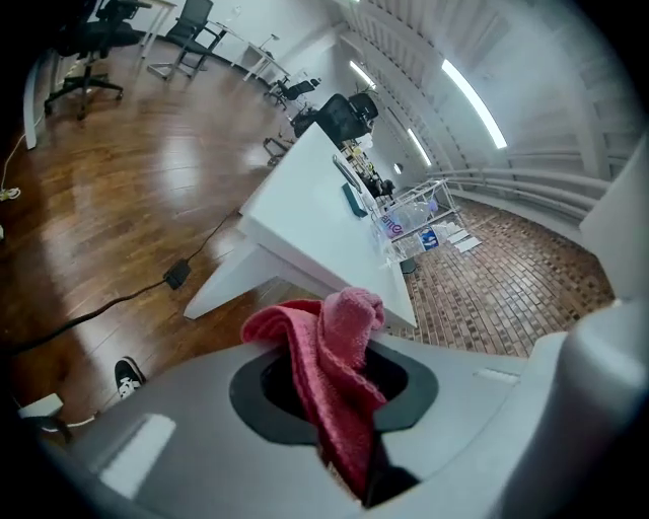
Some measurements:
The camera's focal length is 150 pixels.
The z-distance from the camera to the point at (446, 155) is 2.7 metres.
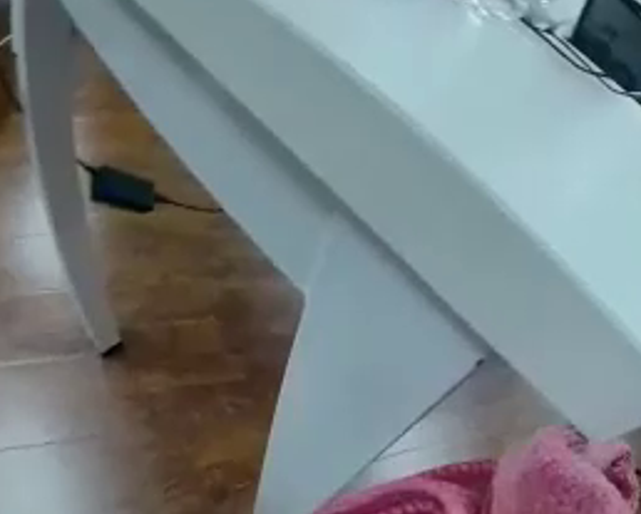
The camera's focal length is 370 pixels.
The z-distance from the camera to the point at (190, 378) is 0.8 metres.
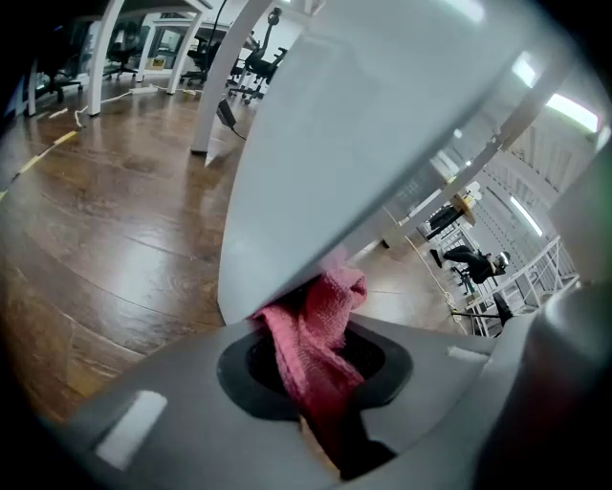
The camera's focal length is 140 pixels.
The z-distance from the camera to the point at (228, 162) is 0.4 metres.
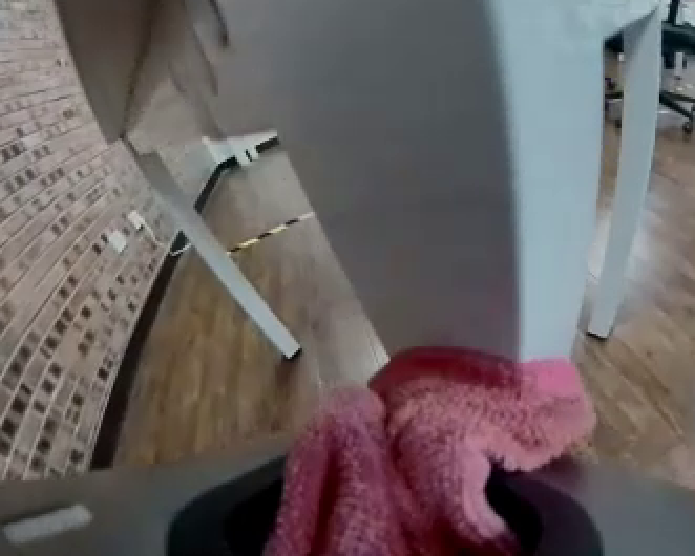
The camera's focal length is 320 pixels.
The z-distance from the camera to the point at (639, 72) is 0.3 metres.
